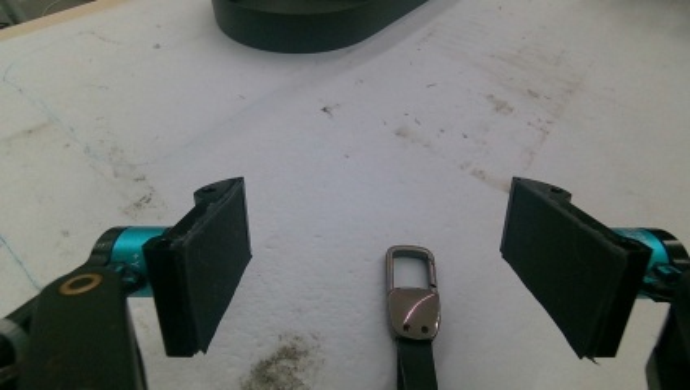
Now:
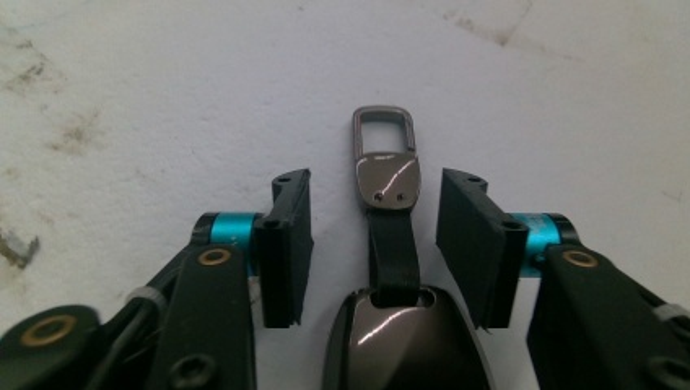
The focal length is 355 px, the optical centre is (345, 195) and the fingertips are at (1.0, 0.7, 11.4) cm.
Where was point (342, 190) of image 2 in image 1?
[376, 316]
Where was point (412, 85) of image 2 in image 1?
[434, 226]
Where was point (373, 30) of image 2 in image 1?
[404, 176]
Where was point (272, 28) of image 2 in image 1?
[324, 171]
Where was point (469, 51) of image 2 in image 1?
[482, 197]
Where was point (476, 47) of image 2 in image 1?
[487, 195]
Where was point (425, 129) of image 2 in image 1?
[445, 265]
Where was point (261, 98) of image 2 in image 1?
[313, 231]
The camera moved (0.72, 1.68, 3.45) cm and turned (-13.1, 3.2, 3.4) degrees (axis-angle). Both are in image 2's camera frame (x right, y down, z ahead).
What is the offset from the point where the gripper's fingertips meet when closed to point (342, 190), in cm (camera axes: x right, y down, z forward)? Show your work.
In image 1: (376, 316)
Lens distortion: small
With the camera's turn undone = (376, 316) rotated by (13.1, -3.2, -3.4) degrees = (359, 229)
Shift in y = 229 - 190 = 39 px
Pixels from centre = 229 - 195 = 34 px
Depth = (focal length × move down - pixels from centre × move ahead) / shift = (355 × 1.68 - 34 × 3.45) / 39 = (596.4 - 117.3) / 39 = 479.1 / 39 = 12.3 cm
Right of the camera = (x - centre x) × depth / focal length = (342 - 345) × 12.3 / 355 = -0.1 cm
Down from the camera = (y - centre y) × depth / focal length = (190 - 195) × 12.3 / 355 = -0.2 cm
From the fingertips = (right, down, depth) - fingertips = (-0.1, -0.2, 12.3) - (1.0, 0.7, 11.4) = (-1.1, -0.9, 0.9) cm
Between the fingers? maybe
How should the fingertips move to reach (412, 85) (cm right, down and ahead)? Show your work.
In image 1: (434, 226)
Lens distortion: small
With the camera's turn undone = (434, 226) rotated by (13.1, -3.2, -3.4) degrees = (413, 140)
Shift in y = 140 - 85 = 55 px
Pixels from centre = 140 - 195 = -55 px
Depth = (focal length × move down - pixels from centre × move ahead) / shift = (355 × 1.68 - (-55) × 3.45) / 55 = (596.4 - (-189.75)) / 55 = 786.15 / 55 = 14.3 cm
Right of the camera = (x - centre x) × depth / focal length = (412 - 345) × 14.3 / 355 = 2.7 cm
Down from the camera = (y - centre y) × depth / focal length = (85 - 195) × 14.3 / 355 = -4.4 cm
From the fingertips = (right, down, depth) - fingertips = (2.7, -4.4, 14.3) - (1.0, 0.7, 11.4) = (1.7, -5.1, 2.9) cm
Between the fingers? no
